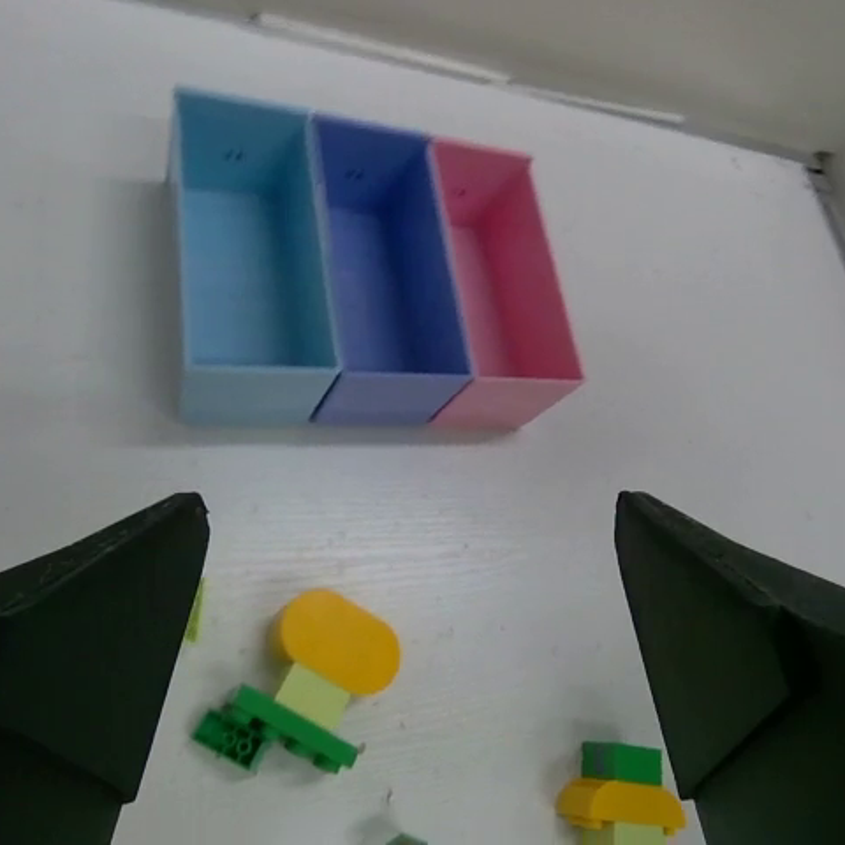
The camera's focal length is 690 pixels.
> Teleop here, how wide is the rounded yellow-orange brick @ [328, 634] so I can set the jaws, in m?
approx. 0.036 m
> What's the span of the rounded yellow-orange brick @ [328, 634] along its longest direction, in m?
approx. 0.064 m
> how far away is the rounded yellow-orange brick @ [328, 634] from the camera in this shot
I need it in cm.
approx. 33.3 cm
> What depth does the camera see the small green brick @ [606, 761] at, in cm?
approx. 37.4 cm
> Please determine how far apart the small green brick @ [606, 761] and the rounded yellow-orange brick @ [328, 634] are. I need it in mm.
approx. 172 mm
